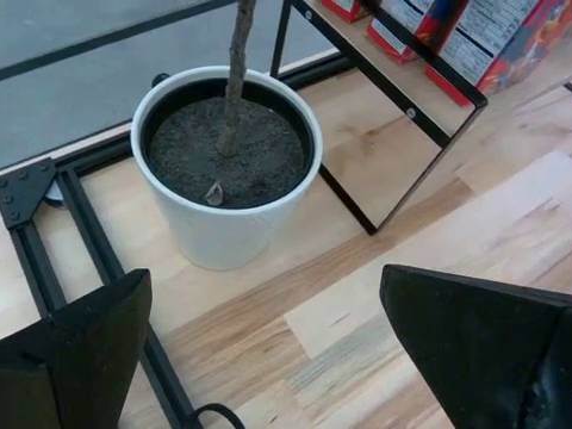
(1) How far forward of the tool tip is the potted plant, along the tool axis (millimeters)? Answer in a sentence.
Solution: The approach depth from the fingertips to the potted plant is about 171 mm.
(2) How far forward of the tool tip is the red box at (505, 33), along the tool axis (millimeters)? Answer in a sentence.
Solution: The approach depth from the fingertips to the red box at (505, 33) is about 164 mm.
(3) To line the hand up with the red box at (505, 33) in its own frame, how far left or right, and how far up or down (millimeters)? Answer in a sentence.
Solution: The in-plane displacement from the gripper axis to the red box at (505, 33) amounts to 160 mm to the right and 82 mm up.
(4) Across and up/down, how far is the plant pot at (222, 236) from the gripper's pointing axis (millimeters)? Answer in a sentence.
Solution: Aligning the claw with the plant pot at (222, 236) in gripper coordinates takes 16 mm to the left and 48 mm down.
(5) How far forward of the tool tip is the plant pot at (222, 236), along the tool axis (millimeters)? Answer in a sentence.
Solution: The approach depth from the fingertips to the plant pot is about 153 mm.
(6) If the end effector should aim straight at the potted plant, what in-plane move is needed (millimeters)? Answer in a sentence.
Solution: Before approaching the potted plant, the arm must first move 12 mm to the left and 20 mm up.
